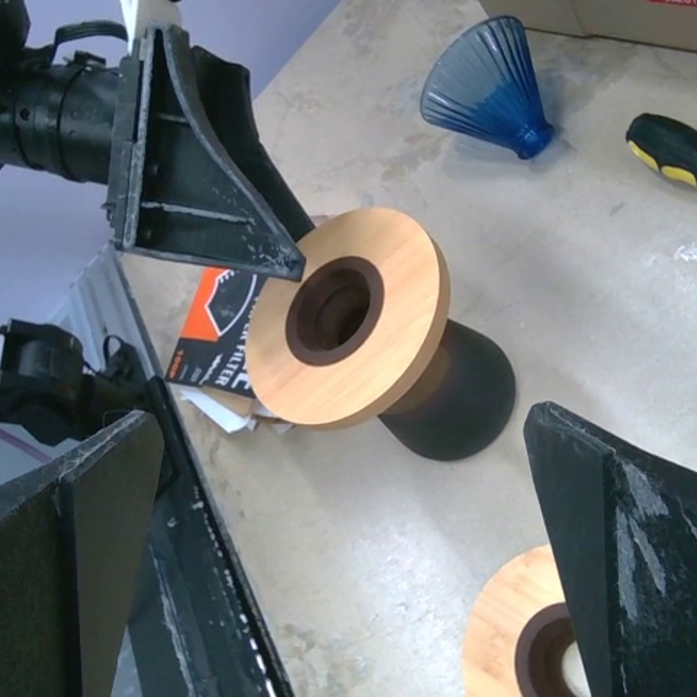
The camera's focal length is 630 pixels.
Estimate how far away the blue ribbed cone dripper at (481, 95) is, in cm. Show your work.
Actual span: about 8.5 cm
Opposite edges: (421, 114), (535, 80)
Span in pixels = sqrt((535 - 421)^2 + (114 - 80)^2) = 119 px
Depth = focal length * actual span / span in pixels = 630 * 8.5 / 119 = 45.0 cm
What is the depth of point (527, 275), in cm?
43.2
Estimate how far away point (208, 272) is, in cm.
56.2
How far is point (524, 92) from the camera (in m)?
0.450
